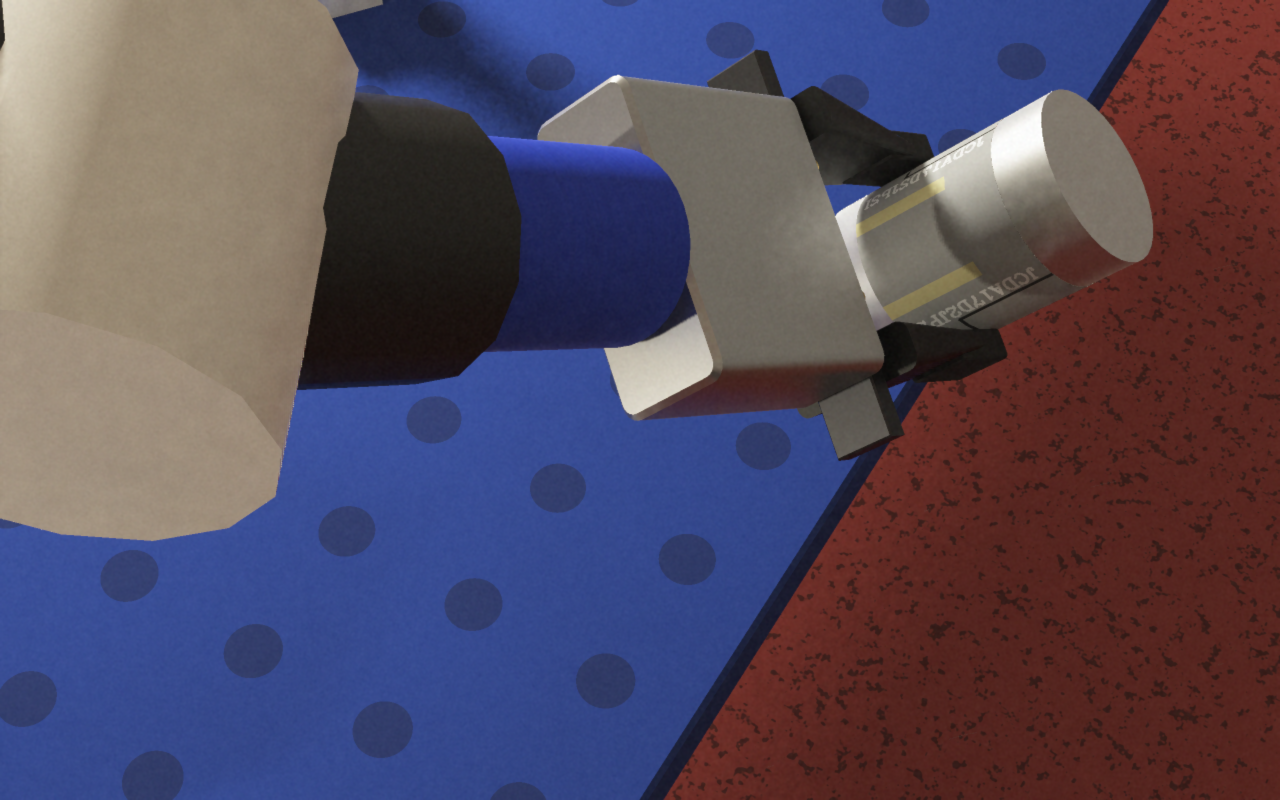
[request] If I'm looking through this camera, how far away is the surface at (x=1179, y=572) in inches?
[reply] 63.4 inches
[request] distance from camera to the bottle seen at (x=1001, y=221) in inches?
[reply] 18.8 inches
[request] For this image, determine the depth of the surface at (x=742, y=74). Measure in inches.
[reply] 18.7 inches
[request] Give the 3D distance separating the bottle seen at (x=1001, y=221) and the surface at (x=881, y=136). Measure in inches.
[reply] 1.5 inches
[request] Which one is deeper in the image, the surface at (x=86, y=449) or the surface at (x=994, y=187)?
[reply] the surface at (x=994, y=187)
[request] In this picture, how far from the camera is the surface at (x=248, y=426) in inches?
[reply] 11.6 inches
